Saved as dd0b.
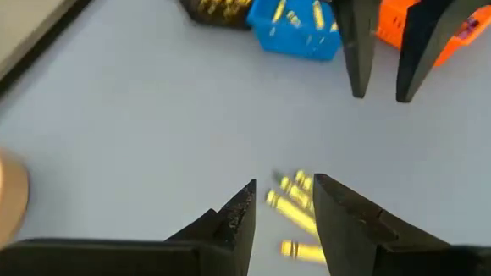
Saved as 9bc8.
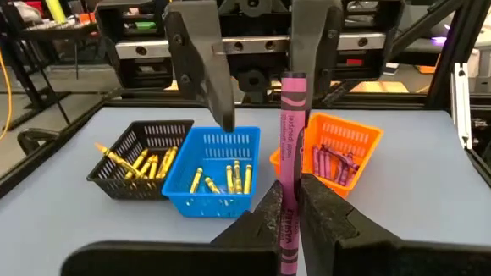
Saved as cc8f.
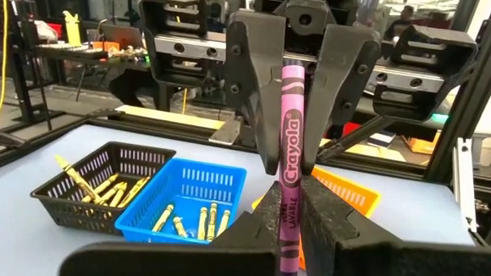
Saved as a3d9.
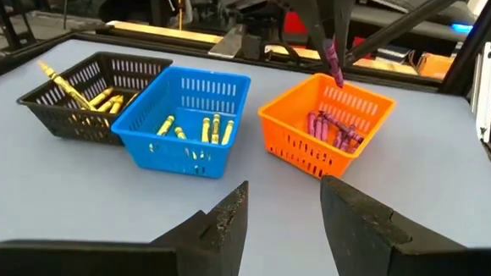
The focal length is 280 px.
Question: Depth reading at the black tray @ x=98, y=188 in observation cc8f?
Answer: approx. 15.5 inches

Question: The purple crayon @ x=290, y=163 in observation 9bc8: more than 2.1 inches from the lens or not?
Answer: yes

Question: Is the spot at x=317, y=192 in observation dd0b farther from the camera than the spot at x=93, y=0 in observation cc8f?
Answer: no

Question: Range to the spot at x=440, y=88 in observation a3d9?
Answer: approx. 18.6 inches

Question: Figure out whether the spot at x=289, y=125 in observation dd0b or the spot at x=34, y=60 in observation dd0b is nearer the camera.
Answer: the spot at x=289, y=125 in observation dd0b

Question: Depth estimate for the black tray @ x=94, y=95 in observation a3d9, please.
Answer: approx. 15.1 inches

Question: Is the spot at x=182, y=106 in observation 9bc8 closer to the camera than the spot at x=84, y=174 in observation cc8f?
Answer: no

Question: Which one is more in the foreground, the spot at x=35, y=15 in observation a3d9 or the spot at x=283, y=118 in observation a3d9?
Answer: the spot at x=283, y=118 in observation a3d9

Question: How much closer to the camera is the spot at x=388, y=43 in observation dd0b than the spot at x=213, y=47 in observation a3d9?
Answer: 7.9 inches

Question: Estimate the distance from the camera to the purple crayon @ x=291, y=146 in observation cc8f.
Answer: approx. 4.0 inches

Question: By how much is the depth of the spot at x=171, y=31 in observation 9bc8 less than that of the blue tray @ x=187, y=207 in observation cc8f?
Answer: 9.3 inches

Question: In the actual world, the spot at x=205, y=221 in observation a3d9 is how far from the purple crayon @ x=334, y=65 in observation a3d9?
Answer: approx. 8.9 inches

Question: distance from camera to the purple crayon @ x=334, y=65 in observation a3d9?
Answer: approx. 10.0 inches

